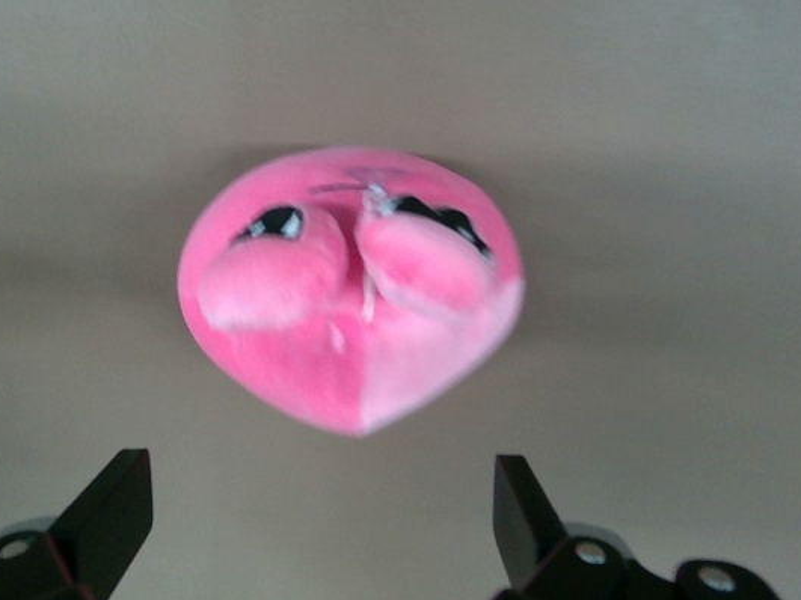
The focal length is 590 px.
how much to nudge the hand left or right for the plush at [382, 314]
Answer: 1.8 centimetres to the right
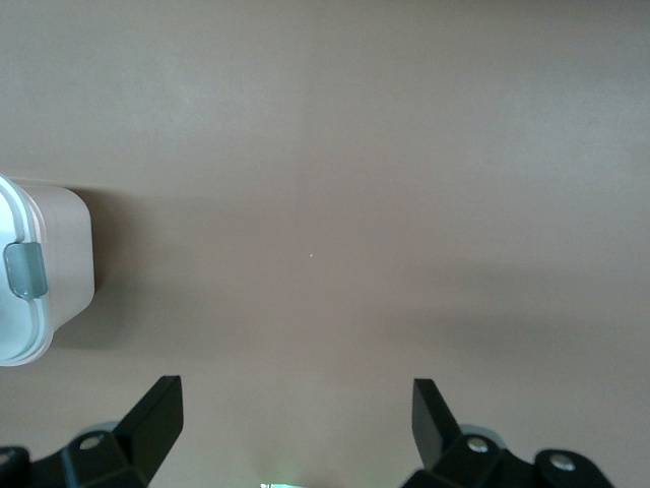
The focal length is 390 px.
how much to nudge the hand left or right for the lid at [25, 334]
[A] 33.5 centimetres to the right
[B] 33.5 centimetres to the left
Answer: [B] 33.5 centimetres to the left
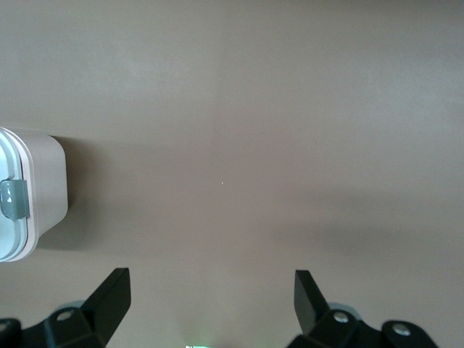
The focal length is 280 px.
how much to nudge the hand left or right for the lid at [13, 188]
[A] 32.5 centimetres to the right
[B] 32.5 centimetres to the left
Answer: [B] 32.5 centimetres to the left
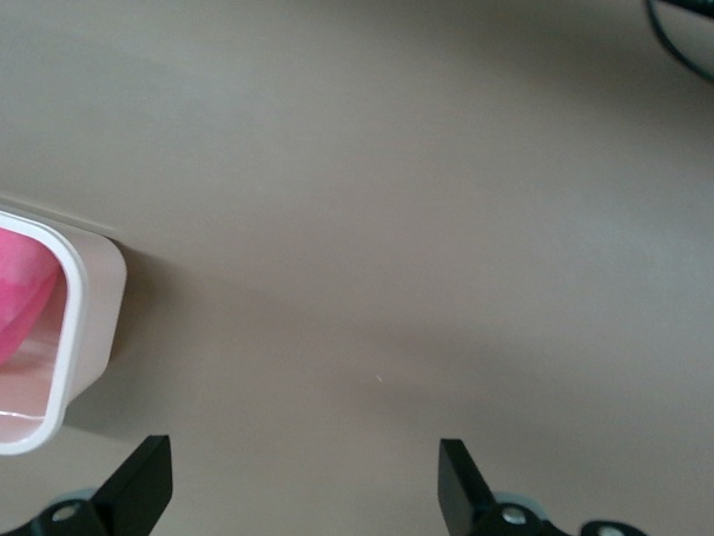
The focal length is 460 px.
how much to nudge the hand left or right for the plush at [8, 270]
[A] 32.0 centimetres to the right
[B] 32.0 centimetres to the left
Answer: [B] 32.0 centimetres to the left
